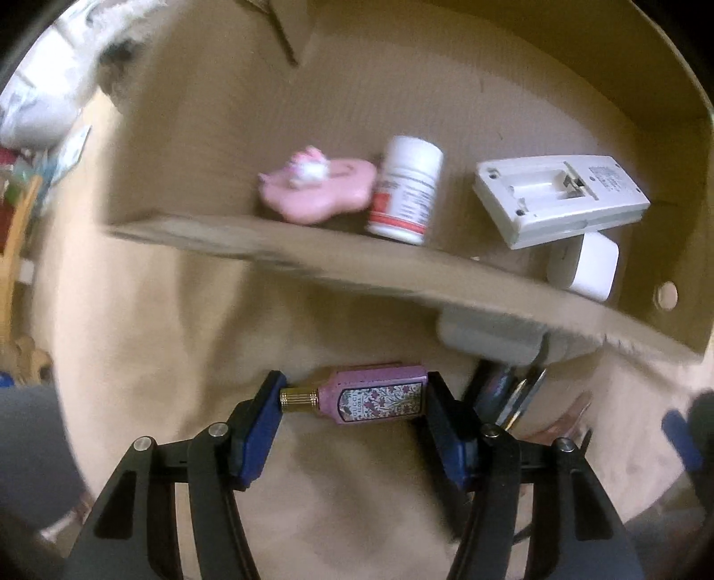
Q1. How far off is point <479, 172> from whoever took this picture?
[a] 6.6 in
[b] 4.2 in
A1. [b]

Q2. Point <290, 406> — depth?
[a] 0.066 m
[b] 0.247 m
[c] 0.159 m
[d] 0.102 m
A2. [d]

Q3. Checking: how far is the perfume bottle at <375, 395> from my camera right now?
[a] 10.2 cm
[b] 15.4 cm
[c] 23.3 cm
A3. [a]

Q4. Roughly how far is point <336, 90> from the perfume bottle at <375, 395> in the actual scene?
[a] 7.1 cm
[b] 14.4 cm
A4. [b]

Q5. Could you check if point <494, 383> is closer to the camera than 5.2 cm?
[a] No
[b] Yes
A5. [a]

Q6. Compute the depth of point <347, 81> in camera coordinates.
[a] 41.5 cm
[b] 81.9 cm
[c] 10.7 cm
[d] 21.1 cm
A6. [c]

